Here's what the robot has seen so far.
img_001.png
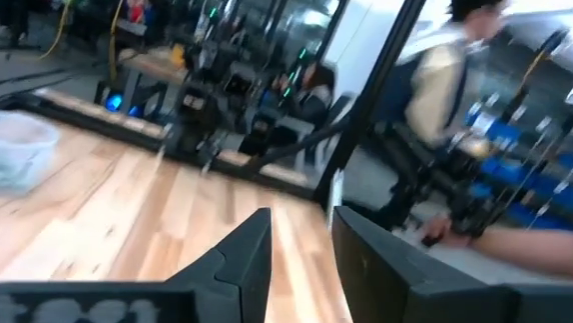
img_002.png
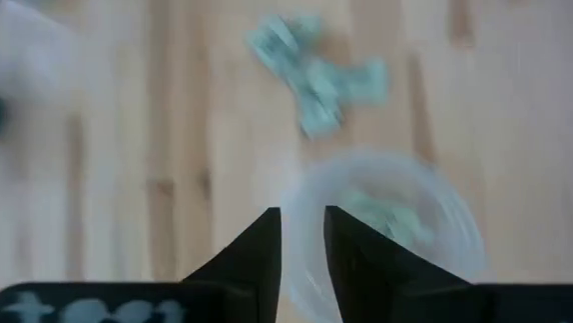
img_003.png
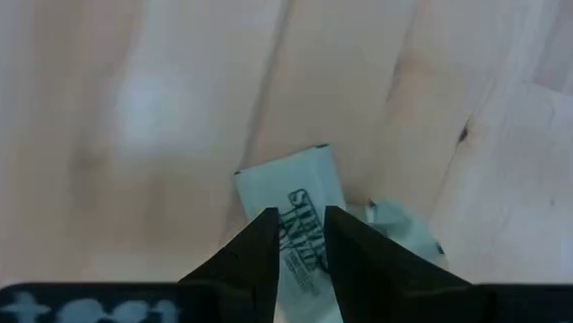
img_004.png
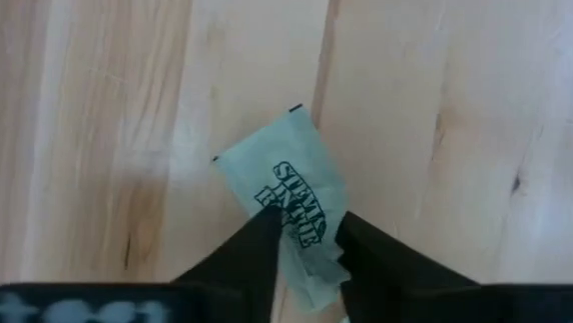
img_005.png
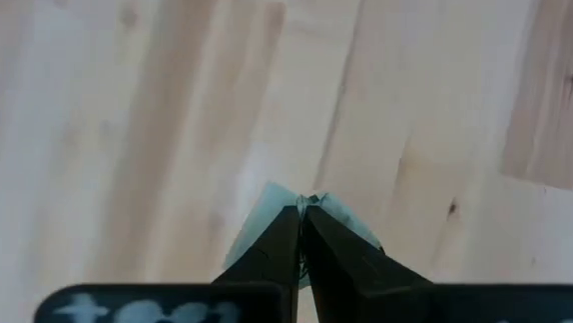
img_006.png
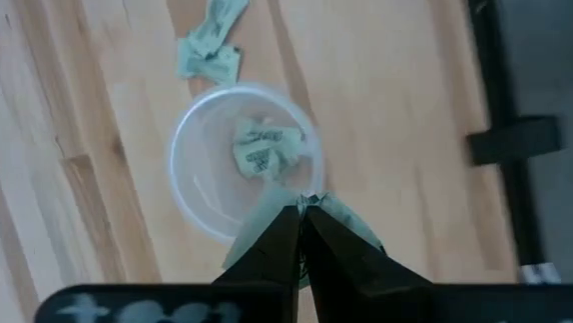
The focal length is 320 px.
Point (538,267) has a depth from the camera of 267 millimetres.
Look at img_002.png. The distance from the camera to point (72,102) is 382 millimetres.
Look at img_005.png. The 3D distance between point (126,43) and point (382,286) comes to 219 millimetres.
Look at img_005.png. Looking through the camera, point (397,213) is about 188 millimetres away.
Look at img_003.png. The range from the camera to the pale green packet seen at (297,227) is 117 millimetres.
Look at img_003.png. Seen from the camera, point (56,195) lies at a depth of 109 millimetres.
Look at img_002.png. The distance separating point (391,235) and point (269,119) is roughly 143 millimetres.
